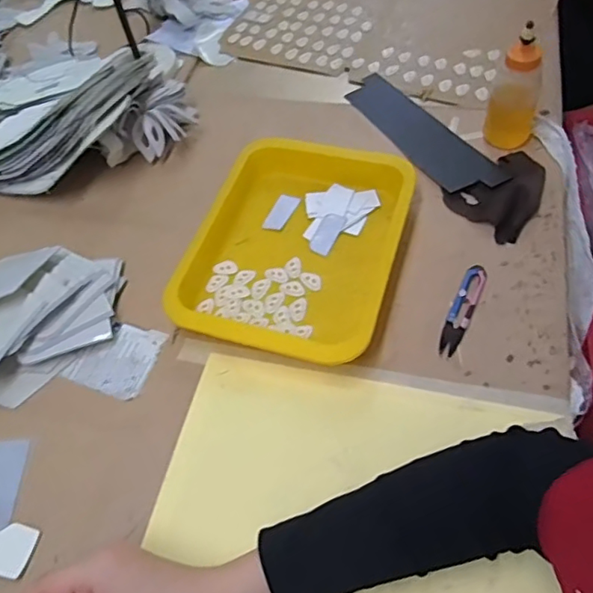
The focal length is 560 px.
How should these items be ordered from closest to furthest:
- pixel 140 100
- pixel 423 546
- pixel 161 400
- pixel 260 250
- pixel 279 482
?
pixel 423 546, pixel 279 482, pixel 161 400, pixel 260 250, pixel 140 100

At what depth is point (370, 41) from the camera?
82.5 cm

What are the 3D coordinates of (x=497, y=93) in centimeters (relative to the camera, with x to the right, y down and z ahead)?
(21.3, -21.6, 59.0)

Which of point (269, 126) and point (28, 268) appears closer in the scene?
point (28, 268)

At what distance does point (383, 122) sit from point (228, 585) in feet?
1.707

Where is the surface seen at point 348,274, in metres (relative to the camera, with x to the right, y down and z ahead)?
(0.051, -0.022, 0.548)

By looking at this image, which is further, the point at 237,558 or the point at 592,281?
the point at 592,281

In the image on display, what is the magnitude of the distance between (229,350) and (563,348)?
0.299m

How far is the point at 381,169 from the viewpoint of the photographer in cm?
59.1

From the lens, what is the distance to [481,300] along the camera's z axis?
1.737 ft

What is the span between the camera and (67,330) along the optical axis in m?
0.533

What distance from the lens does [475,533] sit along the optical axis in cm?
39.3

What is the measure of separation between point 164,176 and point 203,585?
0.445 m

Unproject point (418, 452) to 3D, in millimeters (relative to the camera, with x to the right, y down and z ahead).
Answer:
(98, 125, 459)

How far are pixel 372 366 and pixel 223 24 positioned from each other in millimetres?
643

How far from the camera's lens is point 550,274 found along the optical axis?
1.773 feet

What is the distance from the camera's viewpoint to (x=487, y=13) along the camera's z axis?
0.843 m

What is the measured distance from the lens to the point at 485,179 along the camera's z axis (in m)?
0.600

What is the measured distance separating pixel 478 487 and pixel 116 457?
29.4cm

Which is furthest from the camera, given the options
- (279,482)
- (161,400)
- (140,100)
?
(140,100)

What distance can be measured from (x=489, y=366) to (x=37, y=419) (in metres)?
0.405

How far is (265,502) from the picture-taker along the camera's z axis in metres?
0.442

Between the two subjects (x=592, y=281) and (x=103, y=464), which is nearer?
(x=103, y=464)
